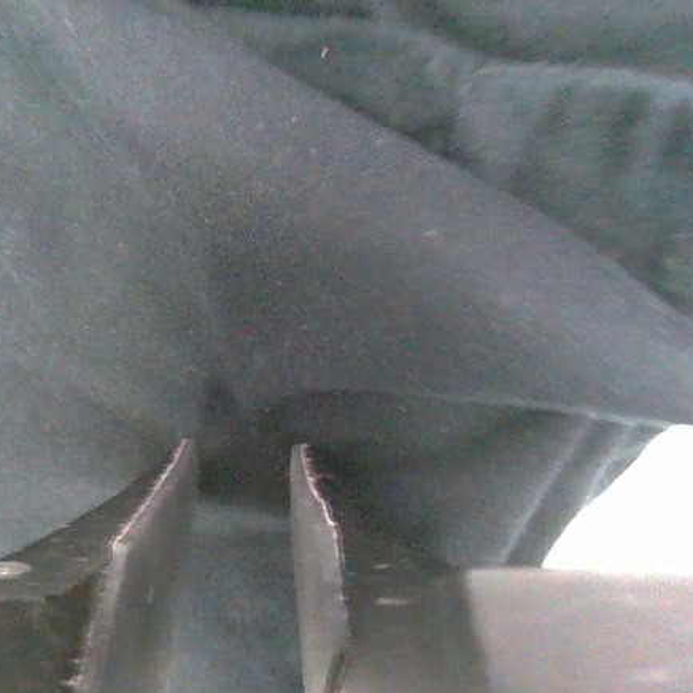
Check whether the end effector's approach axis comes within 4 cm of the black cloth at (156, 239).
no
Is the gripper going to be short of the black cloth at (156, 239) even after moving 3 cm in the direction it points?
no
